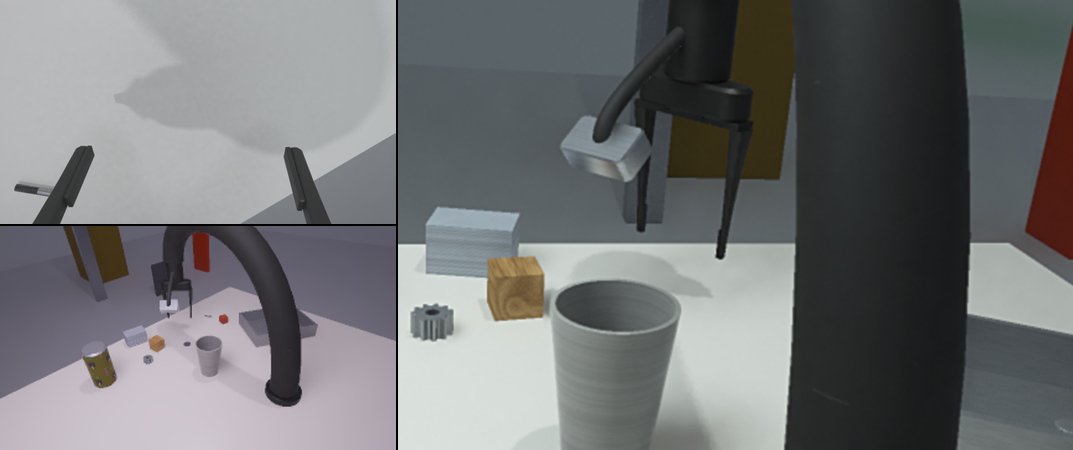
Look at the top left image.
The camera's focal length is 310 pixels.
Q1. Determine if the end effector, advanced 7 centimeters along its pointing direction, would still be short of the bolt.
A) No B) Yes
A1. A) No

Q2. Measure the sideways offset of the bolt from the jaws.
A) left 10.4 centimeters B) right 10.4 centimeters
A2. A) left 10.4 centimeters

